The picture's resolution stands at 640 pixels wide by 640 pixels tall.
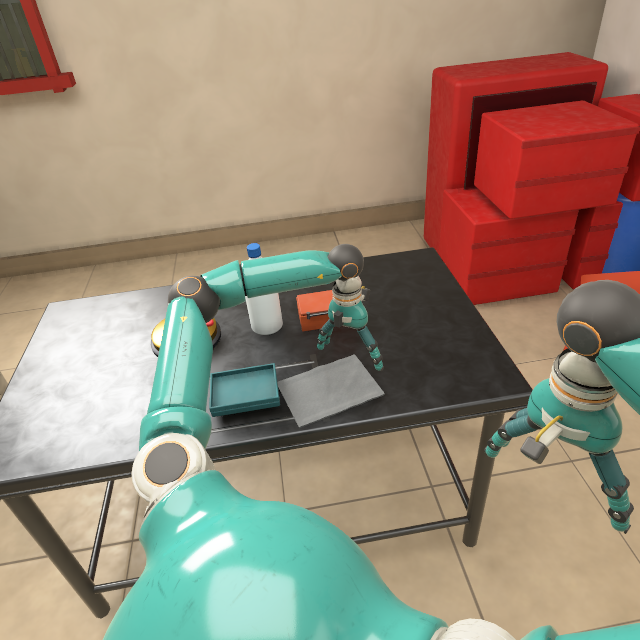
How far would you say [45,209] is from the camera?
3.187 metres

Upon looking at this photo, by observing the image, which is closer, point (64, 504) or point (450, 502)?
point (450, 502)

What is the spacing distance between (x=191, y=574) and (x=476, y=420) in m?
1.757

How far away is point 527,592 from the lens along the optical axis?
155.0cm

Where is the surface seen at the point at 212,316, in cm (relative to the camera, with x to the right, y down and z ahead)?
(-19.8, -0.6, 92.3)

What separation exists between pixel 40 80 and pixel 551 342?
2941 mm

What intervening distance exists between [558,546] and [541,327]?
1185 millimetres

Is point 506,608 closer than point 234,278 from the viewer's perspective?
No

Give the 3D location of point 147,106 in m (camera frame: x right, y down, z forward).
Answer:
(-1.005, -1.243, 2.924)

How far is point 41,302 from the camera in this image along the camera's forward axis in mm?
3092

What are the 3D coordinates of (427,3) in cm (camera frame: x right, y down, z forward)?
(60.6, -178.3, 282.8)

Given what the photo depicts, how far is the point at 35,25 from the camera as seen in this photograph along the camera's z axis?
2502 millimetres

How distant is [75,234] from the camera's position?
3313 mm

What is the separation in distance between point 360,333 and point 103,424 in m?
0.648

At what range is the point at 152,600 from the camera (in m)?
0.544

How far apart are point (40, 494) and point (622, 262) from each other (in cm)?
294.8

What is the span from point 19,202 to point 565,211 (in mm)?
3162

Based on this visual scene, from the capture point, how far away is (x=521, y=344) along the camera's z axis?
8.051 ft

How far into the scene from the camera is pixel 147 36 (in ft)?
8.922

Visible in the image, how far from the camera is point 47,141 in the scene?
295.4 cm

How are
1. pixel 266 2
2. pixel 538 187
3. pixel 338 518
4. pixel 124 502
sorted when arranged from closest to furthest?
pixel 338 518, pixel 124 502, pixel 538 187, pixel 266 2

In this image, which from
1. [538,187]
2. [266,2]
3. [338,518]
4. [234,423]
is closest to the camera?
[234,423]

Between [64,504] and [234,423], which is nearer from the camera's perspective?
[234,423]
